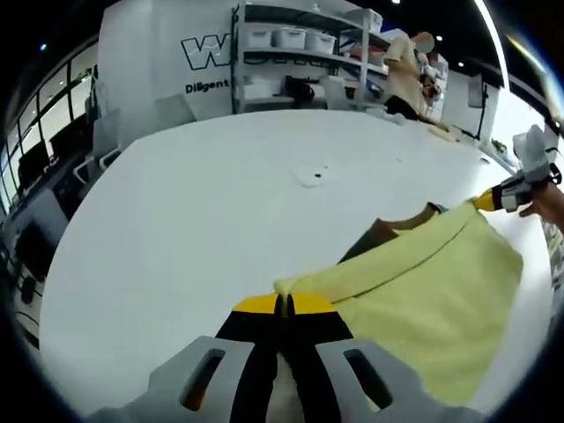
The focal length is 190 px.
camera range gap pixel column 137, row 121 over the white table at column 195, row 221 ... 1238 millimetres.
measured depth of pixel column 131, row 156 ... 390 millimetres.
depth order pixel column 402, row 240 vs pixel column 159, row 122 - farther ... Pixel column 159, row 122.
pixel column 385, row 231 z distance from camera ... 175 millimetres.
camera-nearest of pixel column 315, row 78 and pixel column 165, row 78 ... Pixel column 165, row 78.
